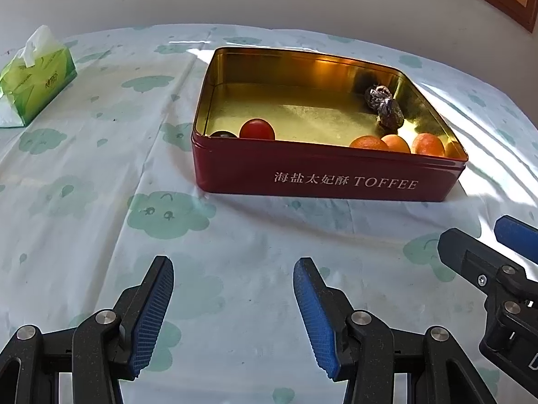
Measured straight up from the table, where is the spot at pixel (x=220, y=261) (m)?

0.000 metres

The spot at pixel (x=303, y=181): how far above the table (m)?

0.017 metres

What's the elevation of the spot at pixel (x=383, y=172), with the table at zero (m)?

0.031 metres

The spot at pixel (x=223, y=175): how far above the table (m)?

0.018 metres

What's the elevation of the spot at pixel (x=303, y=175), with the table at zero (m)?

0.023 metres

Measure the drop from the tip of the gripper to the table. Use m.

0.042 metres

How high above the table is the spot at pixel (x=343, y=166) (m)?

0.033 metres

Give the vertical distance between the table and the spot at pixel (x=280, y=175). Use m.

0.021 metres

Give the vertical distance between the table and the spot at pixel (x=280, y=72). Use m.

0.020 metres

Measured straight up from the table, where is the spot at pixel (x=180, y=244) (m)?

0.000 metres

